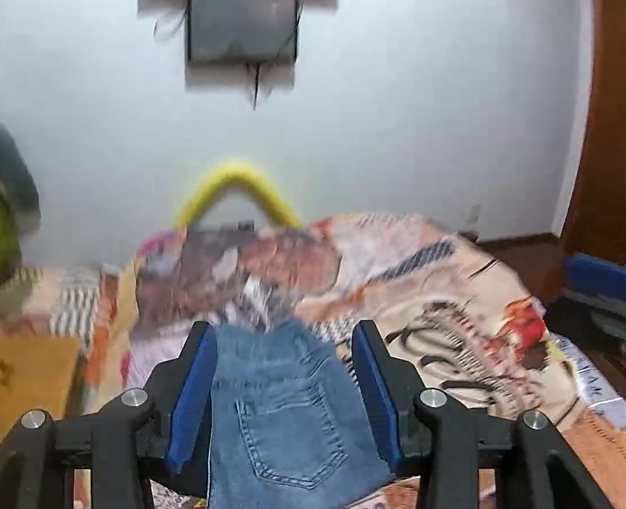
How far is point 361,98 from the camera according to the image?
1377mm

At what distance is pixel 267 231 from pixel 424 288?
0.35m

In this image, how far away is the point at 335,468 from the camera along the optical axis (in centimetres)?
34.8

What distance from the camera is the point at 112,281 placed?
773mm

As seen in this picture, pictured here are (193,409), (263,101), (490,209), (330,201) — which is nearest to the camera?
(193,409)

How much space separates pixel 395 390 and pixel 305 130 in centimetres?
140.2

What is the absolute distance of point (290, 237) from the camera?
0.76 meters

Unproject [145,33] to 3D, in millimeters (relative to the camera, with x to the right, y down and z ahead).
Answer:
(-604, -811, 1017)

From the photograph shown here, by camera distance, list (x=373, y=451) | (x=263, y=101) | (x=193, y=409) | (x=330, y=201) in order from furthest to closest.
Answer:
1. (x=330, y=201)
2. (x=263, y=101)
3. (x=373, y=451)
4. (x=193, y=409)

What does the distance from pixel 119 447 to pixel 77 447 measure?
0.048 feet

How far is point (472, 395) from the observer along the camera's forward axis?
0.41m

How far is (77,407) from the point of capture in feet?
1.69

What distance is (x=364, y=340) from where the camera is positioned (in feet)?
0.37

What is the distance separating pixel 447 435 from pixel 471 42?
5.957 ft

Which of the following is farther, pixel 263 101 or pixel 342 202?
pixel 342 202

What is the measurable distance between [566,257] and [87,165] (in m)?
2.74

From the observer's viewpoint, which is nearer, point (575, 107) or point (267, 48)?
point (267, 48)

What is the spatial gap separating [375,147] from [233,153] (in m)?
0.61

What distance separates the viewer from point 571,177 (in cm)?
189.5

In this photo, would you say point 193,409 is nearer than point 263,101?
Yes

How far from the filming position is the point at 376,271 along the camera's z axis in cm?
69.6

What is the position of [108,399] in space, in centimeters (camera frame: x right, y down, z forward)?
(-31.9, 23.5, 46.3)

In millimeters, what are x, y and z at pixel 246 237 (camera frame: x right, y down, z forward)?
(-137, -35, 731)
